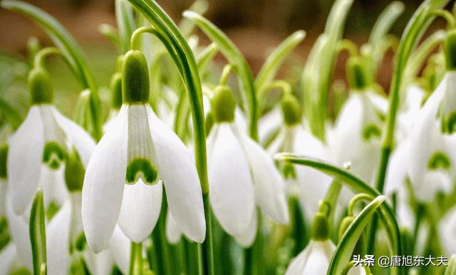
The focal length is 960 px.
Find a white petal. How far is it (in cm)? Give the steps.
Location: (105, 184)
Endpoints: (92, 251), (122, 106)
Span in pixels = √((122 − 92)² + (251 − 106)²) = 148 px
Real span ≈ 2.3 cm
Distance = focal length × real span ÷ span in pixels = 960 × 2.3 ÷ 148 = 14.9 cm
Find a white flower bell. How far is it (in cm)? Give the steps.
Location: (139, 171)
Endpoints: (137, 52), (140, 241)
Span in pixels = √((140 − 137)² + (241 − 52)²) = 189 px
Real span ≈ 3.0 cm
Distance = focal length × real span ÷ span in pixels = 960 × 3.0 ÷ 189 = 15.2 cm
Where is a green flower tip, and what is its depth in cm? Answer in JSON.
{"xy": [135, 77], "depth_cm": 15.4}
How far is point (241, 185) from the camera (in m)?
0.17
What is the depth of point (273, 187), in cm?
18.5
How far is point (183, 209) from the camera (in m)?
0.15
